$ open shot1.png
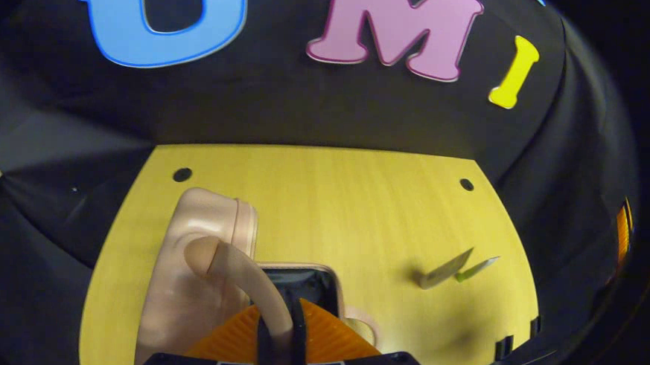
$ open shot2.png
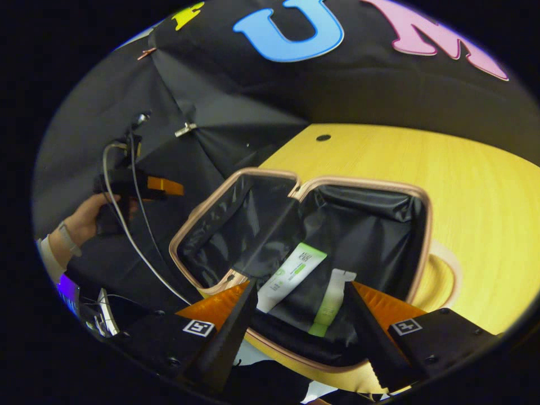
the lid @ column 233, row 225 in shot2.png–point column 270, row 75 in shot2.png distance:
57.3 centimetres
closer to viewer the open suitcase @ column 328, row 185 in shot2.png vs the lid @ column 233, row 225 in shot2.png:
The open suitcase
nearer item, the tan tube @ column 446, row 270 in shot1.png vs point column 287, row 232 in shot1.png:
The tan tube @ column 446, row 270 in shot1.png
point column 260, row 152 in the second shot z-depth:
77.9 centimetres
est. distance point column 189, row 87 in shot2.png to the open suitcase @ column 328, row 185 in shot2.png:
76.2 centimetres
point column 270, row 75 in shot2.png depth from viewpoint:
48.3 centimetres
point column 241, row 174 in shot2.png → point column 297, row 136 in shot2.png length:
35.1 centimetres
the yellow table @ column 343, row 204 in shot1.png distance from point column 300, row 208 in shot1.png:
9.7 centimetres
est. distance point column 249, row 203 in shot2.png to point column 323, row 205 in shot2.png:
19.5 centimetres
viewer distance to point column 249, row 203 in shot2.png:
46.6 centimetres
